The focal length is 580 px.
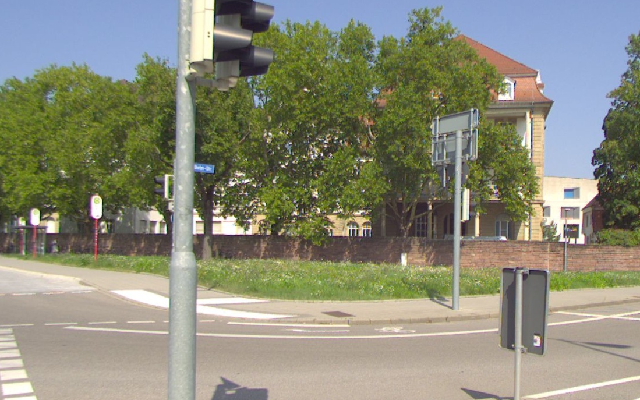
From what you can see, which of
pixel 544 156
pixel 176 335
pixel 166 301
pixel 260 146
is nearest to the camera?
pixel 176 335

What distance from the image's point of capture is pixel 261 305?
1431 centimetres

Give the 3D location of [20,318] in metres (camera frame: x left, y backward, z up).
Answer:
(5.51, -11.05, -2.12)

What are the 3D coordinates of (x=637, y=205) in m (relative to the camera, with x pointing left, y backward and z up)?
(-37.27, -65.18, -0.53)

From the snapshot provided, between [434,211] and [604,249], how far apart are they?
16737 mm

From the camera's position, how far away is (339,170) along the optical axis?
41.1 m

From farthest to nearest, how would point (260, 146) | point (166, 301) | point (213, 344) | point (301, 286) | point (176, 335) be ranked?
point (260, 146) > point (301, 286) > point (166, 301) > point (176, 335) > point (213, 344)

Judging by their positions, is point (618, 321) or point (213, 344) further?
point (618, 321)

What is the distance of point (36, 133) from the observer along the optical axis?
54373 millimetres

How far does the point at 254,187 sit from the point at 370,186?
11671 millimetres

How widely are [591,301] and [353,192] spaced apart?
2352 cm

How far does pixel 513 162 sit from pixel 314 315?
107 ft

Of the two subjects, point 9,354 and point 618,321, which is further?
point 618,321

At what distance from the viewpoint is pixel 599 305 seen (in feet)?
57.5

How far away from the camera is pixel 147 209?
77256 mm

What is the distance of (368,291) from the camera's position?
17022mm

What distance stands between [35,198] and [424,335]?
56665mm

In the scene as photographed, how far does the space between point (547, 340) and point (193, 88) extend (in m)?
8.56

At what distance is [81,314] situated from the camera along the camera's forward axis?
1190 cm

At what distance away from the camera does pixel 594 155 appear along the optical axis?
74402 mm

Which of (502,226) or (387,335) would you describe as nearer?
(387,335)

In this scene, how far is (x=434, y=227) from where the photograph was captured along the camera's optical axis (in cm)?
5410

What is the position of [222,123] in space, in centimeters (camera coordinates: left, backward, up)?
(465, -2896, 352)
